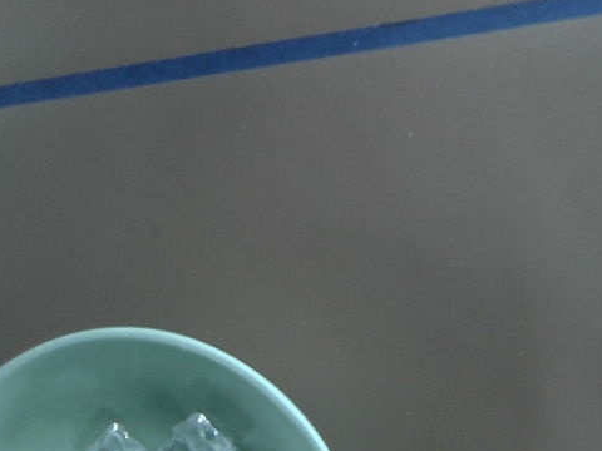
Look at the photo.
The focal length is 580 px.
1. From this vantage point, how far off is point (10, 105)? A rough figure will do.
24 centimetres
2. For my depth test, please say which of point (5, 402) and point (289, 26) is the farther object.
point (289, 26)
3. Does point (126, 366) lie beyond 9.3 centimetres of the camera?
yes
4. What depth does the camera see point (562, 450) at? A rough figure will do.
20 centimetres
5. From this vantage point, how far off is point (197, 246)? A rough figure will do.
22 centimetres
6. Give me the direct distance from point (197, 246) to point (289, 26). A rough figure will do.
9 centimetres
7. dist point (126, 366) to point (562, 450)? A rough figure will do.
15 centimetres
